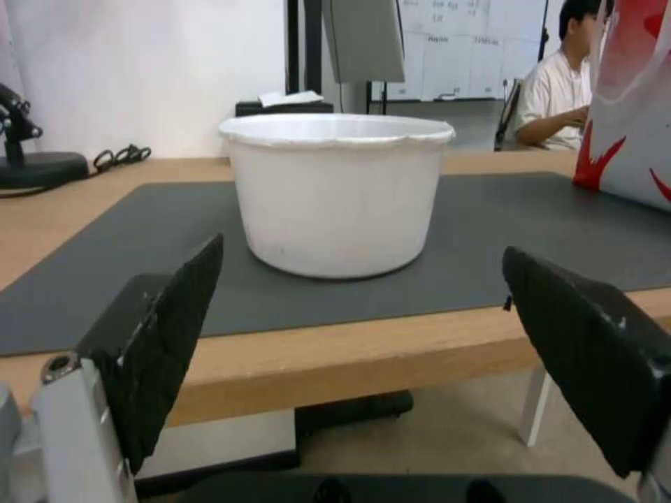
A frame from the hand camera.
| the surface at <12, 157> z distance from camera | 581mm |
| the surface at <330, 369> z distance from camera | 230mm |
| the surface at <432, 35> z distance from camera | 2894mm |
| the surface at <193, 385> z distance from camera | 212mm |
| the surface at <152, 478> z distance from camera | 1034mm |
